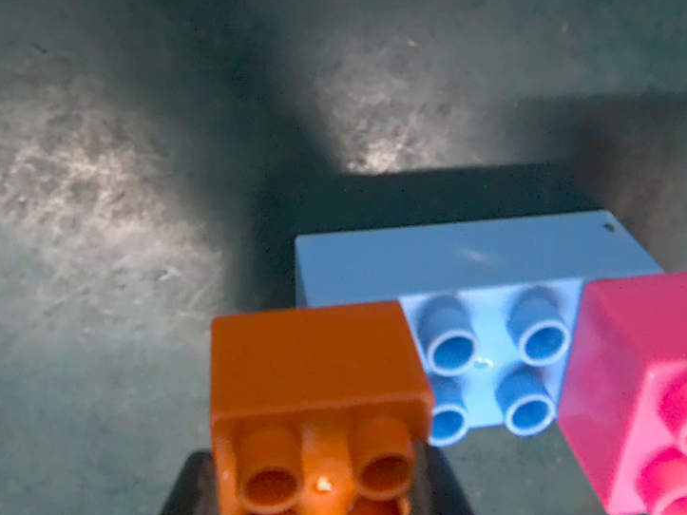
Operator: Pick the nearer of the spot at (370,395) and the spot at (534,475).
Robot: The spot at (370,395)
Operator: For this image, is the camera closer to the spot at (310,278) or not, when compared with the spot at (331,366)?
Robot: No
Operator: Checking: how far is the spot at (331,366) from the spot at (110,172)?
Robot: 49 mm
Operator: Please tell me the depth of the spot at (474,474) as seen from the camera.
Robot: 163 mm
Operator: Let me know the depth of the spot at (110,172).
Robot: 105 mm
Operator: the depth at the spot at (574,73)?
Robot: 109 mm
